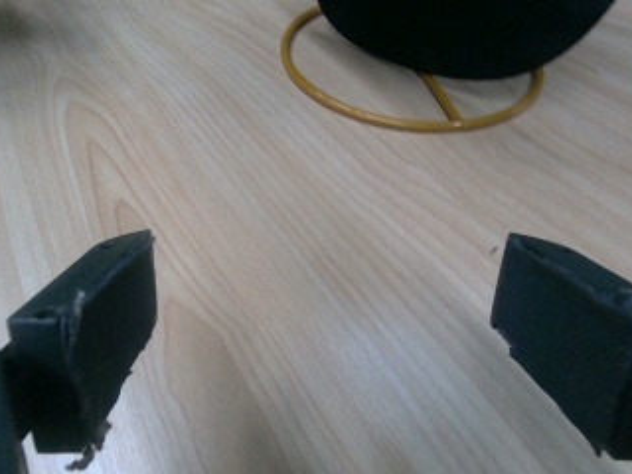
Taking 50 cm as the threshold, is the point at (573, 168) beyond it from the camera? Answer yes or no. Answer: No
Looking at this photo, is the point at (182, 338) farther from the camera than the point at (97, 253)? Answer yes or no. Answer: Yes
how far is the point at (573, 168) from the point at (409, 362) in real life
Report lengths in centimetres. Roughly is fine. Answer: About 14 cm
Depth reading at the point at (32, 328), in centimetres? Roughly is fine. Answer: About 6 cm
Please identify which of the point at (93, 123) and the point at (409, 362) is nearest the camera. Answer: The point at (409, 362)
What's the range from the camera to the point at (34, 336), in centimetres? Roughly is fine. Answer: About 6 cm
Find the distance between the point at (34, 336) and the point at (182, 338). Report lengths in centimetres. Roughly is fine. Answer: About 9 cm
